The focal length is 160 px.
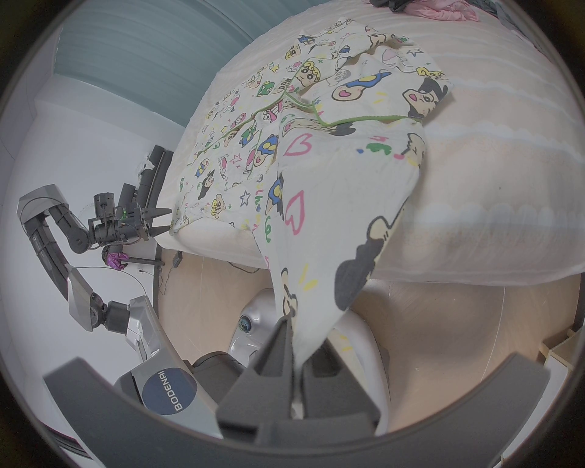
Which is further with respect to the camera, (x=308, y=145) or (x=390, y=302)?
(x=390, y=302)

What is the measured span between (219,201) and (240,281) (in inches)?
27.21

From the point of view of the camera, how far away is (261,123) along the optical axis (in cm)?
22.6

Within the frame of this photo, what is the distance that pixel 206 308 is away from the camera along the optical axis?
100.1cm

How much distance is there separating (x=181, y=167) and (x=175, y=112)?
2.073 meters

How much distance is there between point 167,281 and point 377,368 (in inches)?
87.34

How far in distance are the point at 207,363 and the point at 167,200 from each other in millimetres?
587

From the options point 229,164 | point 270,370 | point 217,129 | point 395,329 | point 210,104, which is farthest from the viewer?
point 210,104

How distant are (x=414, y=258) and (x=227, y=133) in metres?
0.388

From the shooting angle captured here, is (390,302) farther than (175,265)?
No

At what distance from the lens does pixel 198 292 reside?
110.2 centimetres

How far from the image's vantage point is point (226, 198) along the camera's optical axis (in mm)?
238

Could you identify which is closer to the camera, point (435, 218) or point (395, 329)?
point (435, 218)

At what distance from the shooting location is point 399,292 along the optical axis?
0.425 meters

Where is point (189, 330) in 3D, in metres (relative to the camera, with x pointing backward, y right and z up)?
(-1.128, -0.930, -0.866)

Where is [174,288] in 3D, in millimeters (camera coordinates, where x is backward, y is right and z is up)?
(-1432, -1296, -587)

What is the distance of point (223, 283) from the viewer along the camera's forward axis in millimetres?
928

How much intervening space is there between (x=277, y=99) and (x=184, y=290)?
1.623m

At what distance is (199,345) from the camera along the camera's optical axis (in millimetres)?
1009

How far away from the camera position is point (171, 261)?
158.8cm

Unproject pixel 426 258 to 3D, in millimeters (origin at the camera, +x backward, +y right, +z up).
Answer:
(-110, 116, -21)

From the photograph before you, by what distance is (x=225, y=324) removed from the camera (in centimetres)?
85.3

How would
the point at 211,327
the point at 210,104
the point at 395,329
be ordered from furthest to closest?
the point at 211,327, the point at 210,104, the point at 395,329
